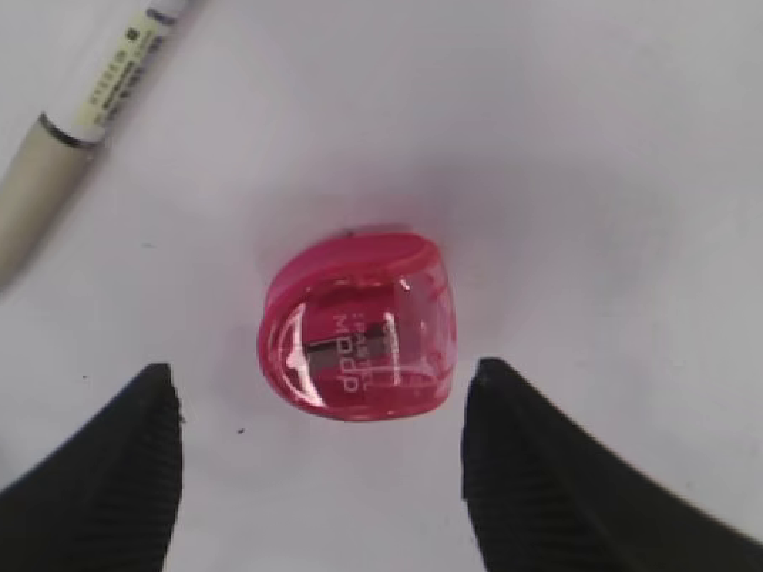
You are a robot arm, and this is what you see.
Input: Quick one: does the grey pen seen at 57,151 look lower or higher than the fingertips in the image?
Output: Higher
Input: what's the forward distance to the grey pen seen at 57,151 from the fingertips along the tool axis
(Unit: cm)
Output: About 3 cm
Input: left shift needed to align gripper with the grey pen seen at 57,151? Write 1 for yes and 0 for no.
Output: 1
